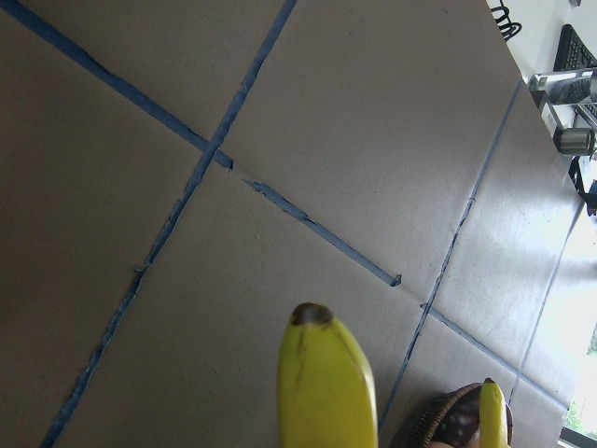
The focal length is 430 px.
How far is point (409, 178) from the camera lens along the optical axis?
533 millimetres

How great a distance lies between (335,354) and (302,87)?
0.313 metres

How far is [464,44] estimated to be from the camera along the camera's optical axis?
56.7 cm

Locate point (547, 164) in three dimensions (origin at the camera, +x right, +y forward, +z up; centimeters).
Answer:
(45.6, 79.6, 11.4)

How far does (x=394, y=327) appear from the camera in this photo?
0.558m

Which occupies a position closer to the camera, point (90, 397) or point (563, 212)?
point (90, 397)

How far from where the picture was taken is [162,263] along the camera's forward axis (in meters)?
0.344

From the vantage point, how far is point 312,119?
421mm

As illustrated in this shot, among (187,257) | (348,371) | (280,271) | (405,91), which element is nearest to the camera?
(348,371)

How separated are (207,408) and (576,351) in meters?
1.037

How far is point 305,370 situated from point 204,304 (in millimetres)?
240

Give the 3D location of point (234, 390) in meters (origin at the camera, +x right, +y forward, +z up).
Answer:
(-0.061, 0.408, -0.154)

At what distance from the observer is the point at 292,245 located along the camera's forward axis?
0.428 metres

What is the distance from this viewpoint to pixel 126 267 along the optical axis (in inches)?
12.82

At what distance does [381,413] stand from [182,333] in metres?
0.328

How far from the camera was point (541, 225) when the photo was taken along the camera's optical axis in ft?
2.681

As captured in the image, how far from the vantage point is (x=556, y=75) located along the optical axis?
868 millimetres

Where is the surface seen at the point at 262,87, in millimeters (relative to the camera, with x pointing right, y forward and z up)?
(-32, 379, 122)

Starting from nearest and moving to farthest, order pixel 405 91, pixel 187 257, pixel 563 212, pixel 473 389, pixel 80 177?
pixel 80 177
pixel 187 257
pixel 405 91
pixel 473 389
pixel 563 212

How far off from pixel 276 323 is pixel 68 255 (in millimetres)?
204

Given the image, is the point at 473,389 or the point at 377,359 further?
the point at 473,389

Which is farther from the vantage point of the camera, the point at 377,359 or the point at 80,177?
the point at 377,359

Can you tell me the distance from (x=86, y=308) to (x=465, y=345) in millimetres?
580
